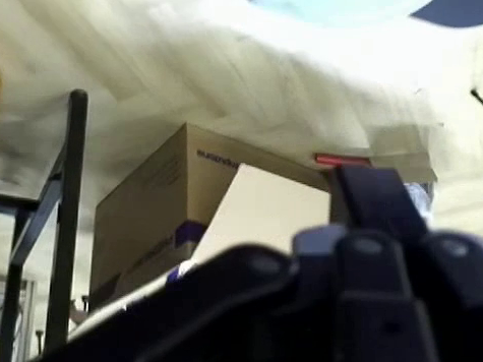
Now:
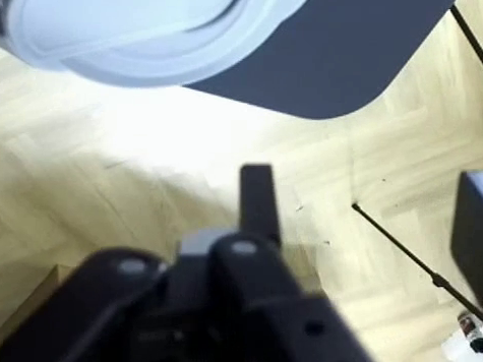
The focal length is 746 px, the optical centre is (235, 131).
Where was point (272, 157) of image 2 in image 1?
[394, 45]
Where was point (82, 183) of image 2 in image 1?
[214, 52]
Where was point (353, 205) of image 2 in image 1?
[472, 92]
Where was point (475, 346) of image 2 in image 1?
out of view
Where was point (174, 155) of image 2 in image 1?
[302, 32]
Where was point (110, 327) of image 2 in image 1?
on the gripper
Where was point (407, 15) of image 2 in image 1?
out of view
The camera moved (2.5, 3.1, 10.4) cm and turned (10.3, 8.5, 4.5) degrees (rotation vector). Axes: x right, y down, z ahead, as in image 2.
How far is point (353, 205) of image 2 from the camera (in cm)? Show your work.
In image 1: (472, 92)
Lens distortion: small
Corrected for the turn = (472, 92) rotated by (-10.3, -8.5, -4.5) degrees = (357, 212)
Shift in y = 212 − 205 = 7 px, too small to triangulate
Depth ≈ 192.4 cm
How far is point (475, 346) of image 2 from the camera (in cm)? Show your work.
In image 1: out of view, so can't triangulate
Depth ≈ 249.2 cm
